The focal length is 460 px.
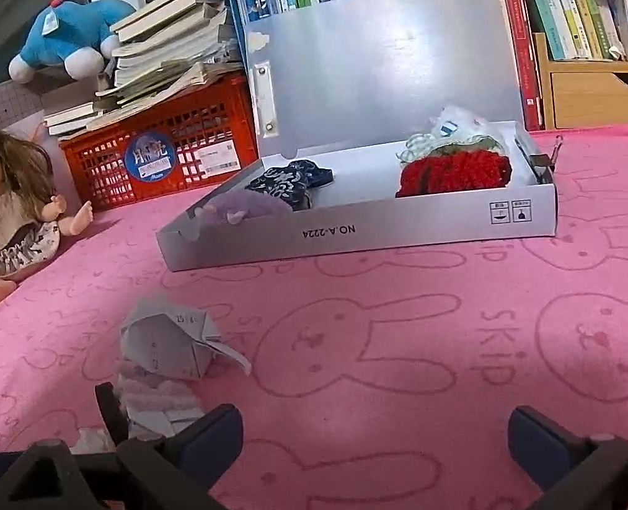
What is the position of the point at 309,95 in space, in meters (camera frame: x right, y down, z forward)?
(-0.009, -0.192, 0.535)

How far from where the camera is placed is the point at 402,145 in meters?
0.485

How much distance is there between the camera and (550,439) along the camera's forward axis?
9.2 centimetres

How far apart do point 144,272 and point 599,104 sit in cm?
51.7

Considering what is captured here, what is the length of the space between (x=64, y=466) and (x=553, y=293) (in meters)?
0.226

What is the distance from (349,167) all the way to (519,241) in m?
0.256

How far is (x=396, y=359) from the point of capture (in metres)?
0.204

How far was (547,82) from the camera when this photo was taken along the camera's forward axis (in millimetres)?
466

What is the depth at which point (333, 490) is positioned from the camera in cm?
14.8

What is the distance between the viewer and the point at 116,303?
0.350m

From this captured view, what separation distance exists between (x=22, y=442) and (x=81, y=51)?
0.591 m

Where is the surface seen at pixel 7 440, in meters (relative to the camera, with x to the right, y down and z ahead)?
(-0.193, 0.105, 0.220)

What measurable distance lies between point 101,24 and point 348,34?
1.383ft

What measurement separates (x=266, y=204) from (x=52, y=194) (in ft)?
1.410

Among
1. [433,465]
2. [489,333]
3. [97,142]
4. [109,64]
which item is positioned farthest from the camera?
[97,142]

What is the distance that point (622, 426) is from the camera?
0.433ft

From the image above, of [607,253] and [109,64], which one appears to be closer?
[607,253]

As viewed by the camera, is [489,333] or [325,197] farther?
[325,197]

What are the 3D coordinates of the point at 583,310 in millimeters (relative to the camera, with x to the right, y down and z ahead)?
(130, 25, 196)

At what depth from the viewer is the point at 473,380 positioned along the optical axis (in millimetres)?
178

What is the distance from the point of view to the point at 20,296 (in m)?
0.458

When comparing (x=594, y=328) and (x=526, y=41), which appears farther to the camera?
(x=526, y=41)

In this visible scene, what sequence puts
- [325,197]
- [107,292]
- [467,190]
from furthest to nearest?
[325,197] → [107,292] → [467,190]
